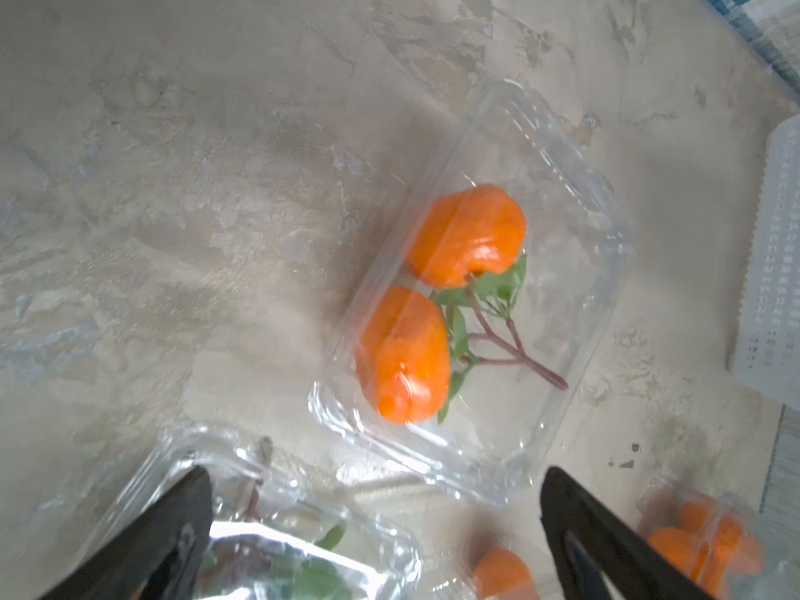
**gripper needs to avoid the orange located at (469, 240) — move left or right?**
left

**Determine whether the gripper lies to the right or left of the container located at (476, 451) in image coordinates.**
left

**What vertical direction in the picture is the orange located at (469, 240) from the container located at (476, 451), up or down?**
up

